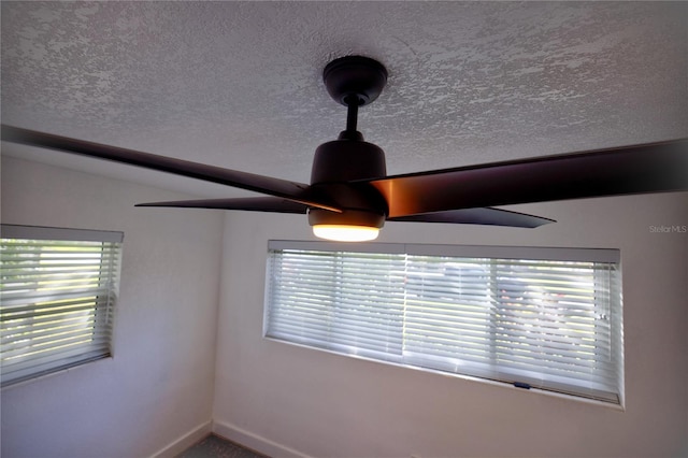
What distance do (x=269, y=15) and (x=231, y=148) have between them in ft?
2.79

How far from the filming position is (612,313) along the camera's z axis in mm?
1766

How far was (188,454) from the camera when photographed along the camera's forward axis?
254 cm

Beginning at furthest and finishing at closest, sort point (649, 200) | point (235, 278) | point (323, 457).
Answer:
point (235, 278) > point (323, 457) > point (649, 200)

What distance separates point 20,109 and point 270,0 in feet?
3.39

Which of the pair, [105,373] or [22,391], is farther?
[105,373]

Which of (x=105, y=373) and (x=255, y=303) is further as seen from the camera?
(x=255, y=303)

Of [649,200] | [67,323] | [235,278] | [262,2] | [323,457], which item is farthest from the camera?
[235,278]

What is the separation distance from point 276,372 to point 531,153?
2406 millimetres

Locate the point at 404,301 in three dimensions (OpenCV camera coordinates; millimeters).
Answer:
(435, 520, 2256)

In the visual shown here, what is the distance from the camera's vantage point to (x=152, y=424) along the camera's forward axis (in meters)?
2.37

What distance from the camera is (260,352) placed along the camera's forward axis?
2697mm

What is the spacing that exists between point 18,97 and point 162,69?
0.55m

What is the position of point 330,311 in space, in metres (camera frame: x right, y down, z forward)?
(-0.11, 0.65, 2.50)

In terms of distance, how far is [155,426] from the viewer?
2389mm

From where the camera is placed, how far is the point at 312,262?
260cm

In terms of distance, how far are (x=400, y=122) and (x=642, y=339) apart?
5.73 feet

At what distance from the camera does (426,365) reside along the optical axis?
7.10 ft

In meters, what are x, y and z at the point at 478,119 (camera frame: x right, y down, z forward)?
(0.44, -0.35, 1.02)

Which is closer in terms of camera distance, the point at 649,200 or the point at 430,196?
the point at 430,196

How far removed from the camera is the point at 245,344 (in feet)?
9.08

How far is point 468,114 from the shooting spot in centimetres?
98

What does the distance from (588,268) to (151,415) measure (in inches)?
123
